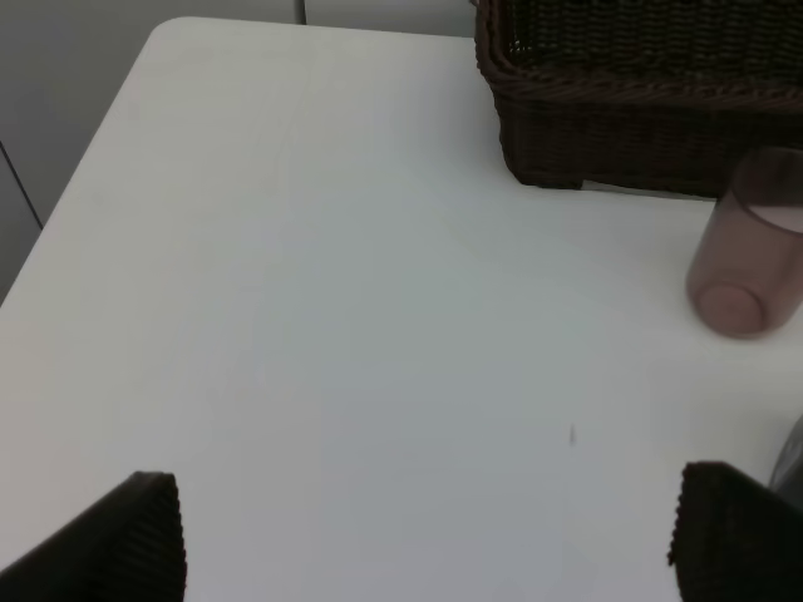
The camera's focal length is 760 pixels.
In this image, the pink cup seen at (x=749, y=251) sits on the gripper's right.
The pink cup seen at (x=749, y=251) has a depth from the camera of 405mm.
